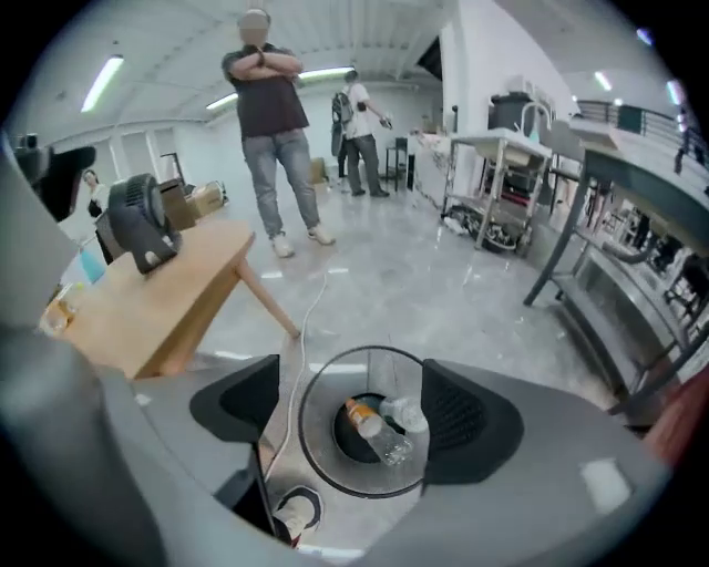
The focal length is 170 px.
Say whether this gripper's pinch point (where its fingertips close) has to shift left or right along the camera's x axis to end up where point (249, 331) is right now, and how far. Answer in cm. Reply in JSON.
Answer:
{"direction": "left", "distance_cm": 44.8}

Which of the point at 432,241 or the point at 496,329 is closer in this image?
the point at 496,329

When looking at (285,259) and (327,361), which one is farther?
(285,259)

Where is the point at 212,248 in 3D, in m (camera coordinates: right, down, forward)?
(-0.240, -0.054, 0.238)

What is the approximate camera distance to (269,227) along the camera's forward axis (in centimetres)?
105.5

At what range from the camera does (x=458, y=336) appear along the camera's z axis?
56.9cm

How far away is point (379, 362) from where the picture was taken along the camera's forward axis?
0.528 metres

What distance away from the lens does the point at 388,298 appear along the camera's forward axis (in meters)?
0.761

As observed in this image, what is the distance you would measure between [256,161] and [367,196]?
1.855 m

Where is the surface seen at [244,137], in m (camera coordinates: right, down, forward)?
(-0.586, -0.780, 0.658)

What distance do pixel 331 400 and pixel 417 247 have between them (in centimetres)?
102.1

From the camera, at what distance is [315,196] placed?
1084mm

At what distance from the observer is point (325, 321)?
2.248 ft

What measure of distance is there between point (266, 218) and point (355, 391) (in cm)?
109.3

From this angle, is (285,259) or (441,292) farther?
(285,259)

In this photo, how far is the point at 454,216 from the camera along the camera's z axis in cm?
131.5

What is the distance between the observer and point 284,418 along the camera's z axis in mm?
406

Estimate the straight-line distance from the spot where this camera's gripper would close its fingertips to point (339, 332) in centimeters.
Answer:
55.7

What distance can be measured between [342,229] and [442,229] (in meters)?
0.869

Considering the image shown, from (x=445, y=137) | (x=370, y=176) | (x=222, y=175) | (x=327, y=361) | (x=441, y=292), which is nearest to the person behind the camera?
(x=327, y=361)

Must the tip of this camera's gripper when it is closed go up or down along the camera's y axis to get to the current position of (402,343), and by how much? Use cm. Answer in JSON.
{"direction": "down", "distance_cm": 18.2}

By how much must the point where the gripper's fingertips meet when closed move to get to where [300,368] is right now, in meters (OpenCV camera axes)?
(-0.170, 0.257, 0.428)

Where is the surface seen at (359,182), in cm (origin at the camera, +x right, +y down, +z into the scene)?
(12.5, -148.3, 233.0)

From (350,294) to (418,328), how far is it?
1.130ft

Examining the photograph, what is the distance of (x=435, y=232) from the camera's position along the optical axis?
1290mm

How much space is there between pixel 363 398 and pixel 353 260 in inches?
29.44

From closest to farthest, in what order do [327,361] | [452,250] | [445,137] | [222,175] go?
[327,361], [452,250], [445,137], [222,175]
